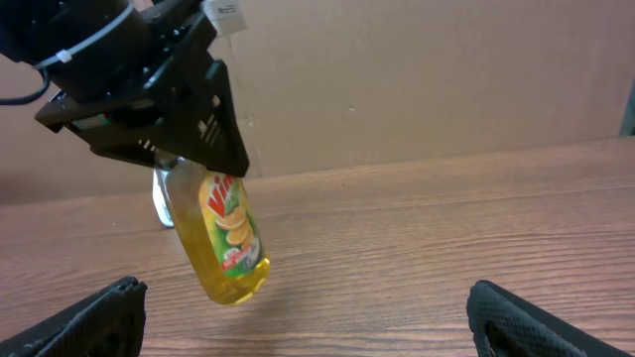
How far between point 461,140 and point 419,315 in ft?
1.32

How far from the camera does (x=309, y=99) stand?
59.1 centimetres

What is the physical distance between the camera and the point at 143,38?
162mm

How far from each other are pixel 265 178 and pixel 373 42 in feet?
1.07

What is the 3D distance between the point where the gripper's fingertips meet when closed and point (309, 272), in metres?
0.30

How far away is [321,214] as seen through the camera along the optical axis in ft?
1.62

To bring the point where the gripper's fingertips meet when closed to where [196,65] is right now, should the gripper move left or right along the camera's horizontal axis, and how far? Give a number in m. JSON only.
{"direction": "left", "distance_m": 0.062}

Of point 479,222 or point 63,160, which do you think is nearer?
point 479,222

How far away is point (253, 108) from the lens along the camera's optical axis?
606mm

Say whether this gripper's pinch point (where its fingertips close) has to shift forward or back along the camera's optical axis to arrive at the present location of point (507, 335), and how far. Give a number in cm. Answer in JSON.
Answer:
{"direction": "back", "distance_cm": 1.8}

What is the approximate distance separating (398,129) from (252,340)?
0.44 meters

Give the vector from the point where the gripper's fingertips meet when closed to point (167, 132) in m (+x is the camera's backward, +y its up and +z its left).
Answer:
(-0.069, 0.058, 0.075)

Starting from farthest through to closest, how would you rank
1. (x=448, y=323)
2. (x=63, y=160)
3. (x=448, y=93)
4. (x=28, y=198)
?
(x=28, y=198), (x=63, y=160), (x=448, y=93), (x=448, y=323)

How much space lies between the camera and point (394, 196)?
0.51m

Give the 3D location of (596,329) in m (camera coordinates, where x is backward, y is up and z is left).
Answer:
(-0.264, -0.126, -0.233)

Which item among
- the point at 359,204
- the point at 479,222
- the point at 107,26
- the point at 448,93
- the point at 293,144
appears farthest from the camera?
the point at 293,144

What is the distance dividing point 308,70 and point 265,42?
8.7cm

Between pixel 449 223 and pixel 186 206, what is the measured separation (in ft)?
1.11

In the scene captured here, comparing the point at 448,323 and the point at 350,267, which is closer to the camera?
the point at 448,323

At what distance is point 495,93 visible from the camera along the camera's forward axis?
562 millimetres

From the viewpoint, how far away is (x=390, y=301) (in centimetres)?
32.3

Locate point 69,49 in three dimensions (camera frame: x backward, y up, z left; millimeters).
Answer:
(-143, 57, 110)

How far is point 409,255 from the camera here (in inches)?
15.02

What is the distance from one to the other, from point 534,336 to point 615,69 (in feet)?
2.24

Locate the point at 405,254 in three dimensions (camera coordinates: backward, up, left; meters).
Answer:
(-0.383, -0.092, -0.108)

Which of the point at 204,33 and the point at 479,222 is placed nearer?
the point at 204,33

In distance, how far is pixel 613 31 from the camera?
0.51m
